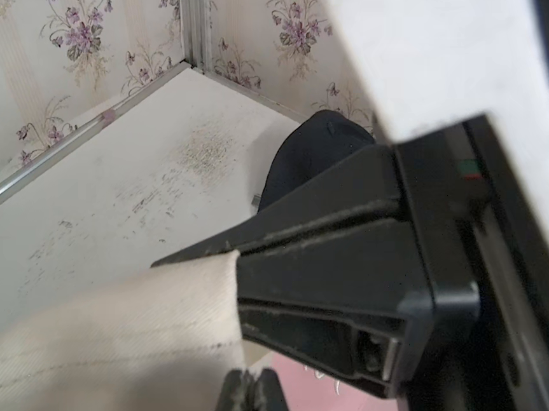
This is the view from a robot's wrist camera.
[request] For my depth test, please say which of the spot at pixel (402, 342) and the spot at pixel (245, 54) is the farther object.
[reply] the spot at pixel (245, 54)
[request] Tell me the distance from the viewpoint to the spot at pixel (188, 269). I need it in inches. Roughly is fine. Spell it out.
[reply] five inches
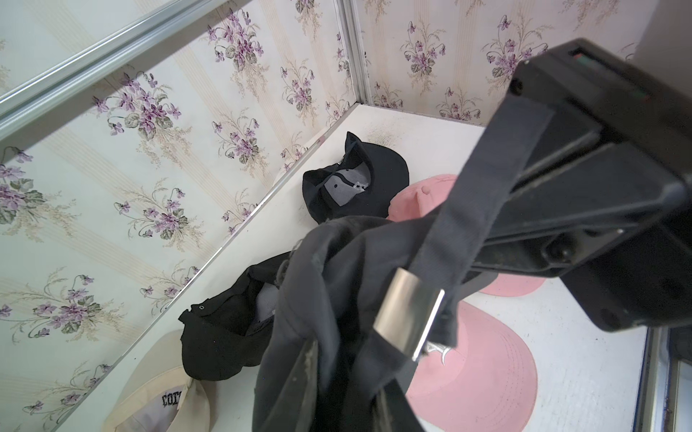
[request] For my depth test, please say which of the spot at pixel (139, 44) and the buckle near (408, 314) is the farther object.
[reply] the spot at pixel (139, 44)
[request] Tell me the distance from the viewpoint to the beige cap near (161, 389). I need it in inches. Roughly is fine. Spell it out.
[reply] seventeen inches
